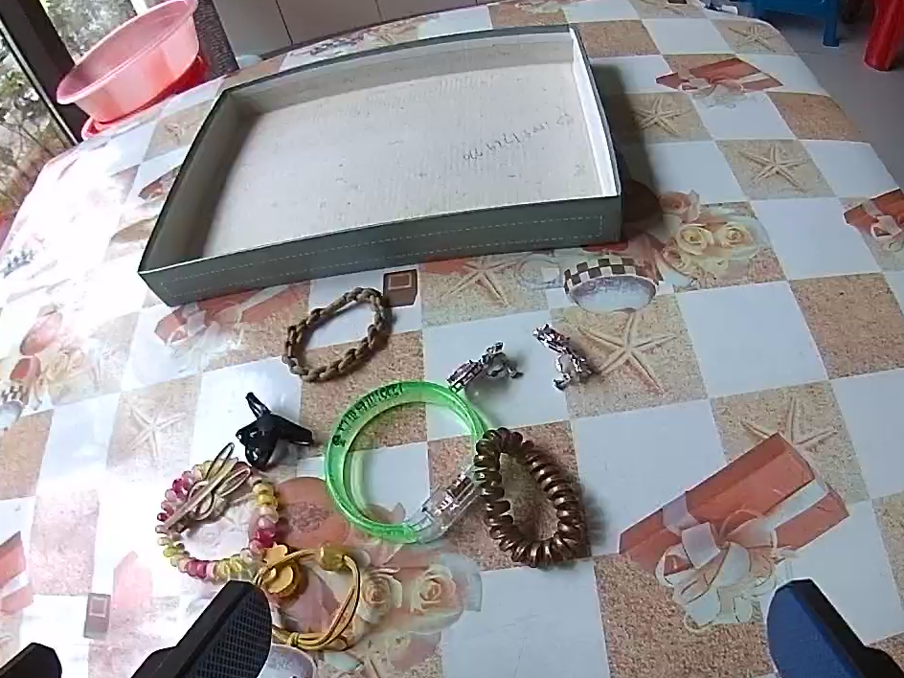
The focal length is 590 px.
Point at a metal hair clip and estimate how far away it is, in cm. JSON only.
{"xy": [577, 368], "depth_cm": 27.1}
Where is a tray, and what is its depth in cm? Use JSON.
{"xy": [471, 143], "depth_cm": 35.7}
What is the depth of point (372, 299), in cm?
30.3
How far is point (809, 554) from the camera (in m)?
0.227
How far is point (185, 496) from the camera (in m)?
0.264
